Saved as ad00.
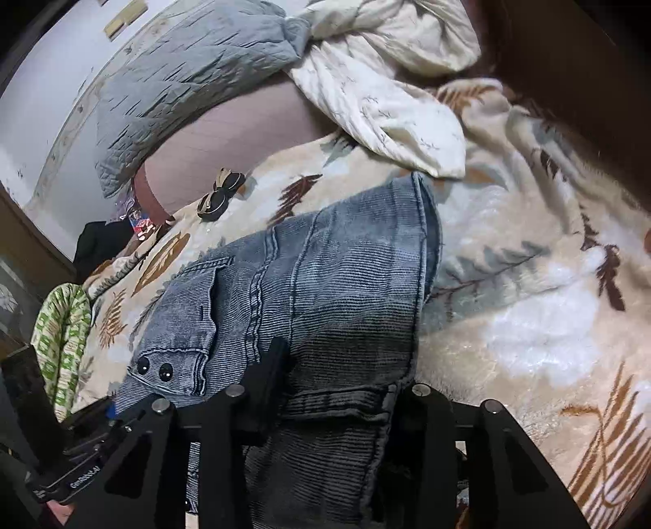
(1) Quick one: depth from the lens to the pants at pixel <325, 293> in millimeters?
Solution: 135
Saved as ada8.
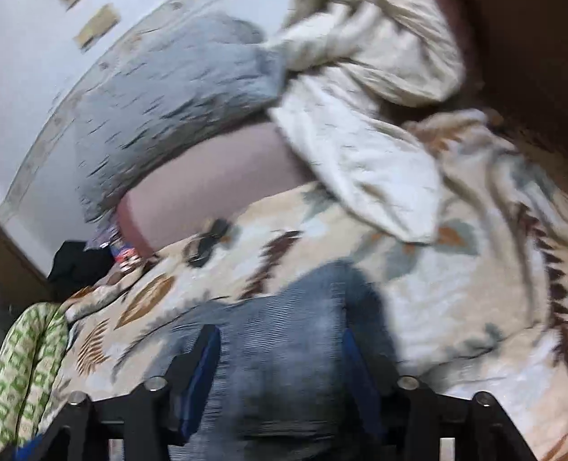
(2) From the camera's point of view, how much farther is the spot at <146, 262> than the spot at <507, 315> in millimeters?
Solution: 405
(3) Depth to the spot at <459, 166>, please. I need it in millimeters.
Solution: 299
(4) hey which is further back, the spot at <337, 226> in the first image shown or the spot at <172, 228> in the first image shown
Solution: spot at <172, 228> in the first image shown
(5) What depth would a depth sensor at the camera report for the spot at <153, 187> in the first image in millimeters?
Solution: 472
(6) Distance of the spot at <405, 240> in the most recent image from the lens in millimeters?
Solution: 282
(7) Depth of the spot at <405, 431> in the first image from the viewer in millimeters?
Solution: 67
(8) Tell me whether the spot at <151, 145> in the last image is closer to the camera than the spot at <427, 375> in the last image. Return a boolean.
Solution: false
